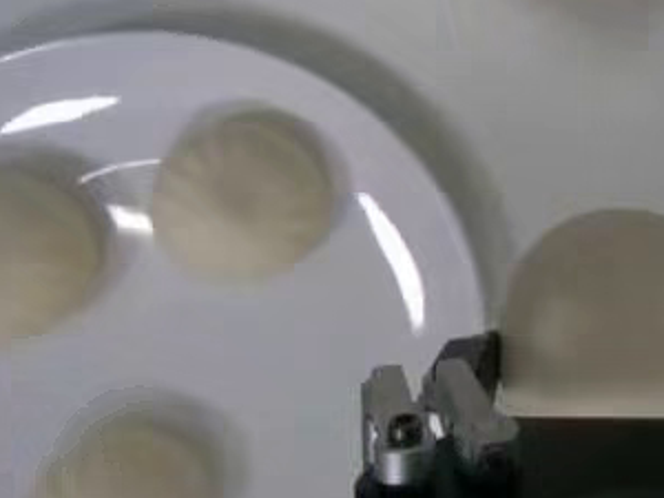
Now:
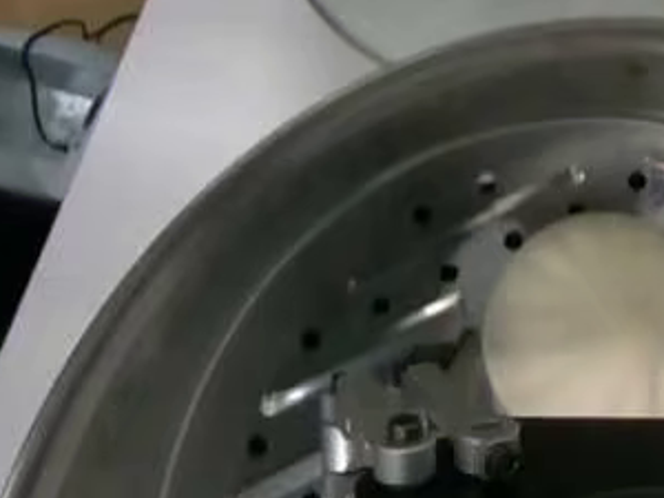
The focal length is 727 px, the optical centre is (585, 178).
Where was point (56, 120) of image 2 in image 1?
out of view
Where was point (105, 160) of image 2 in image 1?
out of view
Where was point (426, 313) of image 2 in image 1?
out of view
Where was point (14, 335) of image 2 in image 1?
out of view
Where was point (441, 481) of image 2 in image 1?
on the gripper
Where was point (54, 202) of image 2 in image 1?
out of view
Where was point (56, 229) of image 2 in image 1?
out of view
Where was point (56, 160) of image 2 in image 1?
out of view
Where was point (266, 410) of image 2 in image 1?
out of view
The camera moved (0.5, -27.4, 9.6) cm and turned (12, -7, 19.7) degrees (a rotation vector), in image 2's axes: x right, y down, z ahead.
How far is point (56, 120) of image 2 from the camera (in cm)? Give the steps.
Match in image 1: out of view, so can't triangulate
Depth by eye ≈ 91.3 cm
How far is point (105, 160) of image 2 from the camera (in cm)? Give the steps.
Match in image 1: out of view, so can't triangulate
Depth by eye ≈ 39.1 cm
